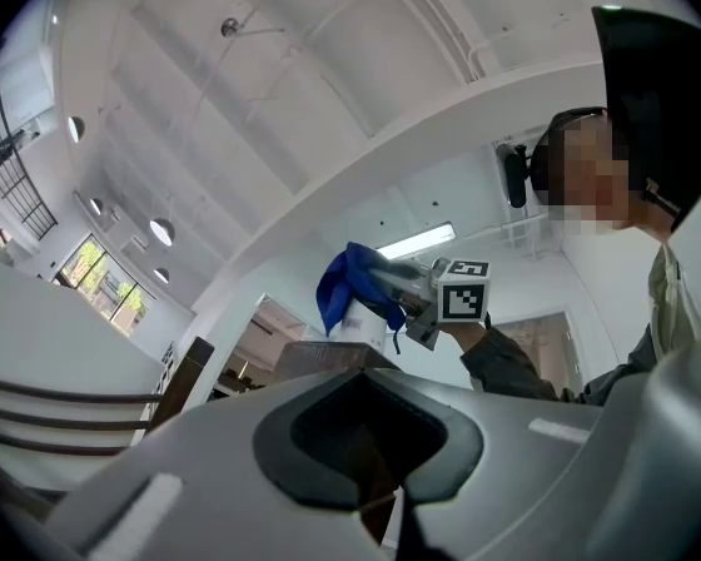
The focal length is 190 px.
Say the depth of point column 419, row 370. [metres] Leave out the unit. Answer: 2.1
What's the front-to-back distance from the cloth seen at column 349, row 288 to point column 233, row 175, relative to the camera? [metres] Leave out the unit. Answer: 2.3
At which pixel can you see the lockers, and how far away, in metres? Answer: not found
